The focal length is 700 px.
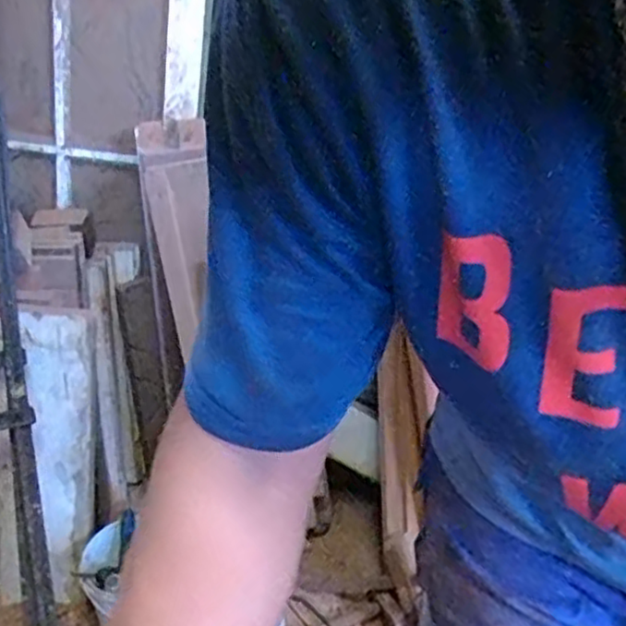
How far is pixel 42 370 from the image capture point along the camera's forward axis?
1193mm

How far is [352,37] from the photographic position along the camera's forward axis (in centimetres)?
23.6

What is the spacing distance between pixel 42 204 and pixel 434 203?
4.480 ft

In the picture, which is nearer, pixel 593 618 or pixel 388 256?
pixel 388 256

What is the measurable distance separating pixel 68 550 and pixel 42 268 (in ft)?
1.758

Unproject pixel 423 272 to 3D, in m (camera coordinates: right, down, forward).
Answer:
(0.044, -0.017, 0.297)

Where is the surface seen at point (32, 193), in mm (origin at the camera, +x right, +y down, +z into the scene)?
(-596, -255, 1419)

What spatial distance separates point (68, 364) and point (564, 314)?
1.079 meters

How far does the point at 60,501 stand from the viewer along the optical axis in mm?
1285

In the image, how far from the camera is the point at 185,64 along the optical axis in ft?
4.403

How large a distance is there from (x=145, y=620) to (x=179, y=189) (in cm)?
99.7

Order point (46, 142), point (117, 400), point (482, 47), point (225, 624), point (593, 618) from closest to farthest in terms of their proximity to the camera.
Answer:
point (482, 47)
point (225, 624)
point (593, 618)
point (46, 142)
point (117, 400)

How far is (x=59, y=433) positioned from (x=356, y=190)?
111.0cm

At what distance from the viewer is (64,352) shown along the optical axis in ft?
3.975

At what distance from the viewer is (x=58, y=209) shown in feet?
4.749

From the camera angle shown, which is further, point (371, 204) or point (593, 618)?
point (593, 618)

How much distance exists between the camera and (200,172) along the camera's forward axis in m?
1.273

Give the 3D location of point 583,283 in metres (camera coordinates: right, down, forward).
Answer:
(0.100, -0.012, 0.279)

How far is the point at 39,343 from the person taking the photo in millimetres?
1185

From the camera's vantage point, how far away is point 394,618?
134.1 centimetres

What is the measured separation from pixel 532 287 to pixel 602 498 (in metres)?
0.136

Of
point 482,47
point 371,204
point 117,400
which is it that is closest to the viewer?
point 482,47
